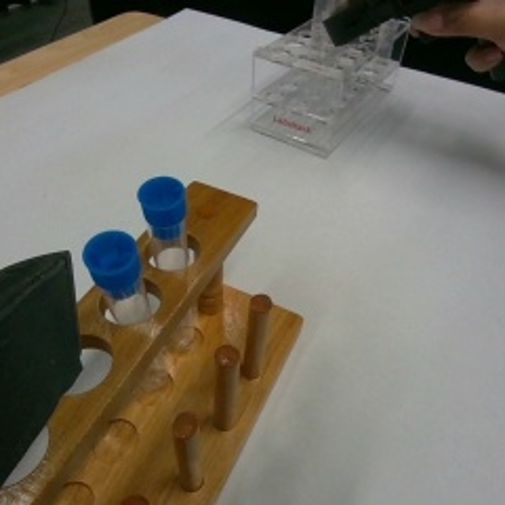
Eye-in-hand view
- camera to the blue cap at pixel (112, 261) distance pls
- 13.6 cm.
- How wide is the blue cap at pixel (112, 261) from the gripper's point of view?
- 1.4 cm.
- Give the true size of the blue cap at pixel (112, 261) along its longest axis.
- 2.1 cm.
